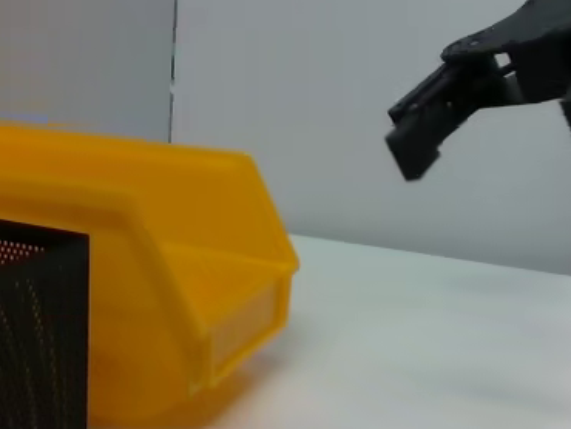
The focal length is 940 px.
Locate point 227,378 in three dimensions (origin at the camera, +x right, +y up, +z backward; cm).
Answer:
(-3.2, -9.2, -52.5)

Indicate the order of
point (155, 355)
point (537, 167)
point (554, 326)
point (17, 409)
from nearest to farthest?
1. point (17, 409)
2. point (155, 355)
3. point (554, 326)
4. point (537, 167)

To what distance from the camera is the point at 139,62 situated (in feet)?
2.748

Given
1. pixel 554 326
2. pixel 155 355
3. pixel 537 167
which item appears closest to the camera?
pixel 155 355

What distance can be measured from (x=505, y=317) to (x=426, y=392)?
0.163 metres

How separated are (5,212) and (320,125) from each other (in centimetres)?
47.0

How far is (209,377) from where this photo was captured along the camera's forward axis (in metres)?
0.437

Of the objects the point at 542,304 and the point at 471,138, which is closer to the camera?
the point at 542,304

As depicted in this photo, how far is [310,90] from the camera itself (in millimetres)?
870

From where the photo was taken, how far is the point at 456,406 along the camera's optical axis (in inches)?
20.20

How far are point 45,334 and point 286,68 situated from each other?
0.556 metres

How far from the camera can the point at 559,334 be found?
64.3cm

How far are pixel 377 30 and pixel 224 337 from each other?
467 mm

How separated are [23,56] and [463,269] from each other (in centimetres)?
38.9

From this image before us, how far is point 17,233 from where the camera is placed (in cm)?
38.8

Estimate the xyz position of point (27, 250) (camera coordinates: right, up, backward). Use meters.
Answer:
(-0.107, -0.015, -0.386)

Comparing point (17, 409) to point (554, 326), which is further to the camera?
point (554, 326)

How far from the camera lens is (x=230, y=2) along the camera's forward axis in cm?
87.3

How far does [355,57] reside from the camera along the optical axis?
85.4 cm

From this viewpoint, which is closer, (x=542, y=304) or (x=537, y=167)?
(x=542, y=304)

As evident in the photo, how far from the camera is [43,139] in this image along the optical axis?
575mm

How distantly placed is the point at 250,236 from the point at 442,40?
368mm

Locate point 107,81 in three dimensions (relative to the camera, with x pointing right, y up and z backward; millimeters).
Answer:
(-151, 113, -789)
